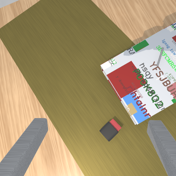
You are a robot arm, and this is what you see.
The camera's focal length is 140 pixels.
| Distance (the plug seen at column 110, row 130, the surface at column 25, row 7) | 38.1 centimeters |
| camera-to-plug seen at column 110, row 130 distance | 26.2 centimeters |
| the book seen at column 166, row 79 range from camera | 24.4 centimeters |
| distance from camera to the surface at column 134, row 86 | 25.3 centimeters |
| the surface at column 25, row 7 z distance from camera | 39.7 centimeters |
